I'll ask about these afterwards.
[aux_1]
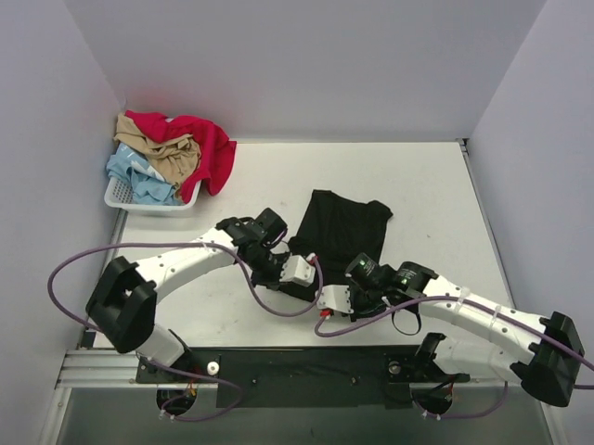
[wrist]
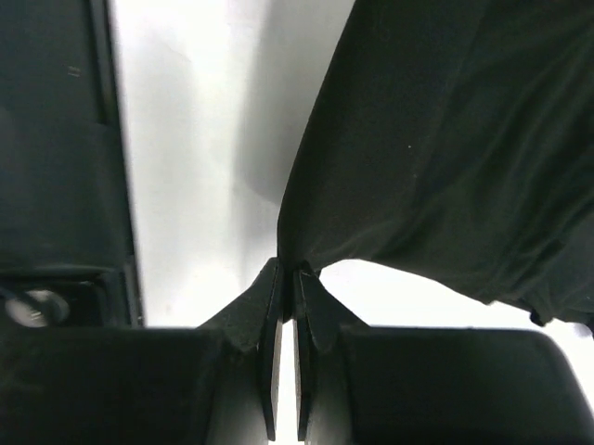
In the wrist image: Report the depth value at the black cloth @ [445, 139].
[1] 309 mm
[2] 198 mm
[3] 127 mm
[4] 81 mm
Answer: 2
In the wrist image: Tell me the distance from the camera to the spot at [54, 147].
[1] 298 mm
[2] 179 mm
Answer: 2
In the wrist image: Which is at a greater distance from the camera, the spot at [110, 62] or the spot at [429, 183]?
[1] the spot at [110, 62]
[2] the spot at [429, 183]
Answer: 2
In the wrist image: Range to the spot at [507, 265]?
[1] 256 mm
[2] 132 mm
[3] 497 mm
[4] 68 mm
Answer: 1
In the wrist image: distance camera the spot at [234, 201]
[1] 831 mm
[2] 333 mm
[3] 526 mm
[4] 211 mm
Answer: 4
